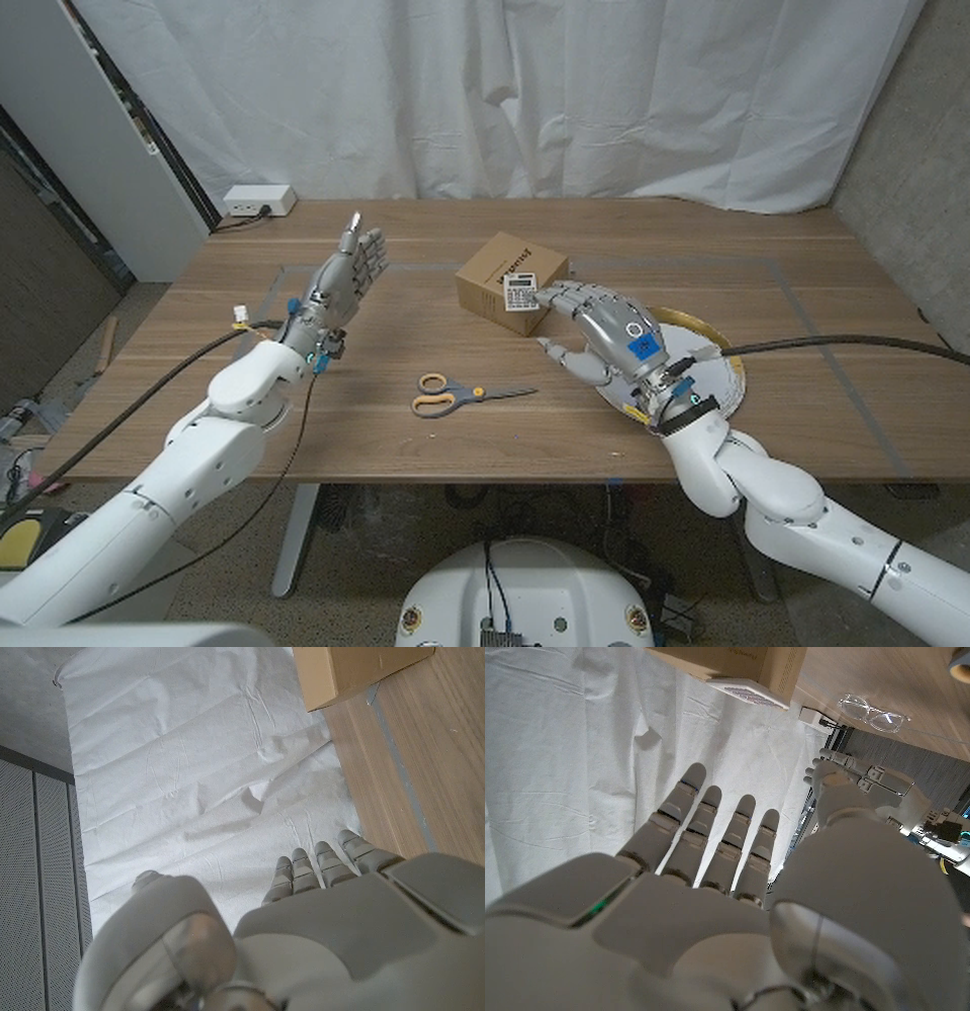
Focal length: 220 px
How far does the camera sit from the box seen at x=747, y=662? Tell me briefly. It's about 8.3 inches away.
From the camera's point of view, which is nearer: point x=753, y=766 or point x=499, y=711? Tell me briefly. I'd say point x=499, y=711.
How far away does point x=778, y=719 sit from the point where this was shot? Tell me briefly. 32.3 inches.
